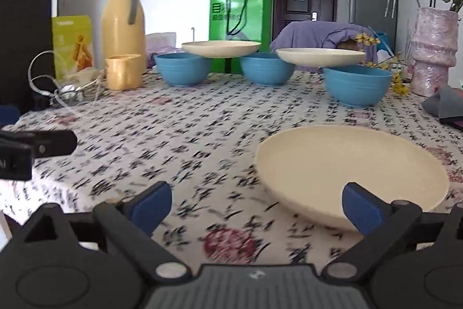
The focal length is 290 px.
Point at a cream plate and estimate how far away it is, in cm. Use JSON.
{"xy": [206, 49], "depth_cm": 60.2}
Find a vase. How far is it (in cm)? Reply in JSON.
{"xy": [433, 41], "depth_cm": 62.0}
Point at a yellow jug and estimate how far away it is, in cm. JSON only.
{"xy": [123, 15], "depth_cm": 72.1}
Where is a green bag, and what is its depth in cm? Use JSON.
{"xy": [241, 10], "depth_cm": 78.9}
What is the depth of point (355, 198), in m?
0.12
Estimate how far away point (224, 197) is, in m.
0.25
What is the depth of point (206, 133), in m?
0.40
